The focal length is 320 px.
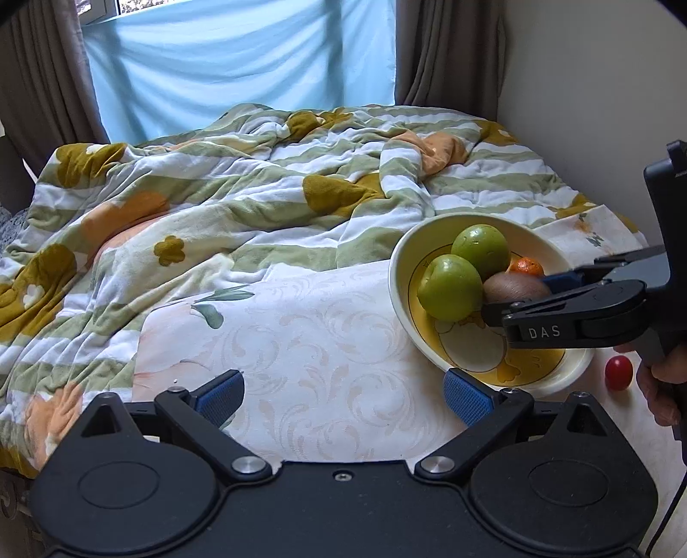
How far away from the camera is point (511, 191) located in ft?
2.288

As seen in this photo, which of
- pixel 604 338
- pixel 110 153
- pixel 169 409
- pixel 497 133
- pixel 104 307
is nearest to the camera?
pixel 169 409

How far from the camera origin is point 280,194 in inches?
24.37

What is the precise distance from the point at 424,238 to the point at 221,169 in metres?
0.623

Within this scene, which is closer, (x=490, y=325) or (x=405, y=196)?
(x=490, y=325)

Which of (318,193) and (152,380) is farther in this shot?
(318,193)

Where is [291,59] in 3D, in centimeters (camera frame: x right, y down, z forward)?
(-21.3, -98.2, 102.5)

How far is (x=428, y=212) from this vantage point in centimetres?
59.7

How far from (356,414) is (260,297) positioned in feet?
0.448

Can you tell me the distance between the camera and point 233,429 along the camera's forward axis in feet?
0.684

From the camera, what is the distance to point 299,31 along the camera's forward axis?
934 mm

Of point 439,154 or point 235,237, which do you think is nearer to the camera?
point 235,237

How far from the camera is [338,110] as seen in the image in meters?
0.985

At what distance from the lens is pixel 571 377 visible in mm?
188

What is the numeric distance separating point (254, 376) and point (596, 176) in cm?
109.5

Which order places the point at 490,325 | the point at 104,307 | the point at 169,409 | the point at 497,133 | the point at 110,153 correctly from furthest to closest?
the point at 497,133
the point at 110,153
the point at 104,307
the point at 490,325
the point at 169,409

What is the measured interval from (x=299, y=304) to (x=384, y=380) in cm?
10.0

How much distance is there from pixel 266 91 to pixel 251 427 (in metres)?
1.338

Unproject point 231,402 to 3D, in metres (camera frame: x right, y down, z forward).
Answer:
(-0.048, 0.044, 0.126)

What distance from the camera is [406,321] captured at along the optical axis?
223 mm

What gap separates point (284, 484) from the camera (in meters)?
0.056

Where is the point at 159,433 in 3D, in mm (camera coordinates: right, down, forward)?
(-59, 43, 84)

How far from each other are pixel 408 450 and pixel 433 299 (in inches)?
4.36
